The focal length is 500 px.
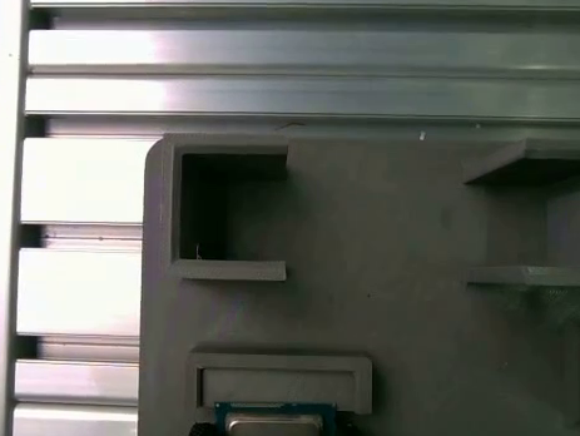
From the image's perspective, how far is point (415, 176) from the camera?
17.1 cm

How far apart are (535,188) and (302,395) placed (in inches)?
4.03

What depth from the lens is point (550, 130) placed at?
0.605 feet

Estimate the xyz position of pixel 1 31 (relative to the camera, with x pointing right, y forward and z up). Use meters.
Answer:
(-0.106, 0.177, 0.069)

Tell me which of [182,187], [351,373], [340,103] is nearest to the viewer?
[182,187]

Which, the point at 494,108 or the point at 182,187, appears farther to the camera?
the point at 494,108

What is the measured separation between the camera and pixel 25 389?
165 mm

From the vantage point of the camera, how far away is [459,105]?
183 millimetres

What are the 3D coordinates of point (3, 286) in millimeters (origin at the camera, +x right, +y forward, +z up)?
(-103, 168, -24)

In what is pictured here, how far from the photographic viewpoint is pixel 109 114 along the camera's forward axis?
0.580 feet

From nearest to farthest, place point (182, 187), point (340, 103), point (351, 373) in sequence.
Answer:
point (182, 187), point (351, 373), point (340, 103)

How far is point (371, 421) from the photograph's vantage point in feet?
0.532

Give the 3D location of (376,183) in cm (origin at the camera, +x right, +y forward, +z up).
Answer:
(2.9, 17.0, 1.1)

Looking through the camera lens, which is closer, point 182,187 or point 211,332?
point 182,187

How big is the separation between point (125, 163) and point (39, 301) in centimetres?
5.8

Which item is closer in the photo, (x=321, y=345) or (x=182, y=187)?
(x=182, y=187)

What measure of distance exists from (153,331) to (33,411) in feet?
0.180

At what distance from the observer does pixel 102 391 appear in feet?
0.547

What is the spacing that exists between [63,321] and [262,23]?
130 mm

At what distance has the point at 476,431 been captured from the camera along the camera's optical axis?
164 millimetres

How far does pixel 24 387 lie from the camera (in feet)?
0.542

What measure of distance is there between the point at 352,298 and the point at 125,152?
0.095m
